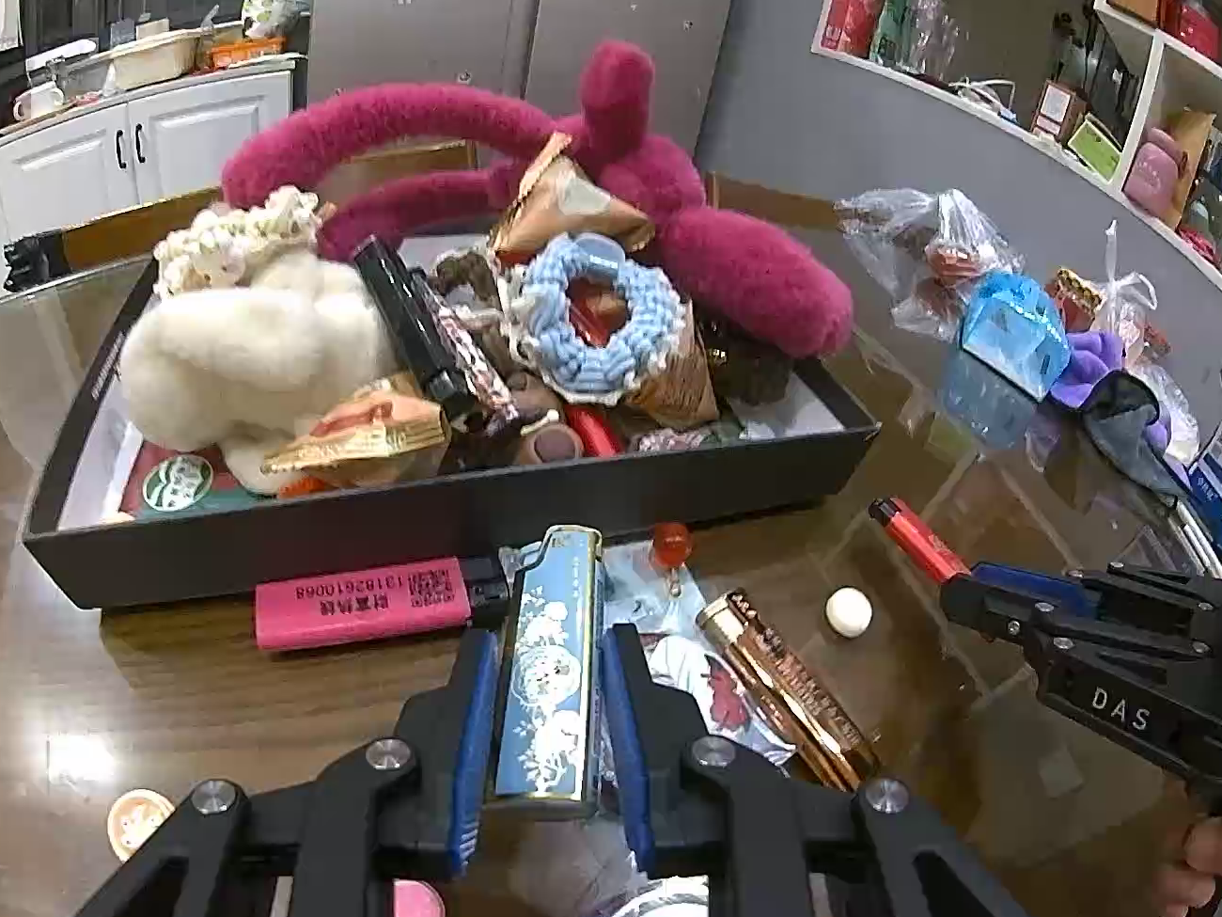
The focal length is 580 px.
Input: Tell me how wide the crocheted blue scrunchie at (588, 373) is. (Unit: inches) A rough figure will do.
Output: 2 inches.
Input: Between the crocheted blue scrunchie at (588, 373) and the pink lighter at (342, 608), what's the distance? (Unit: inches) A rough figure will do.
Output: 4 inches.
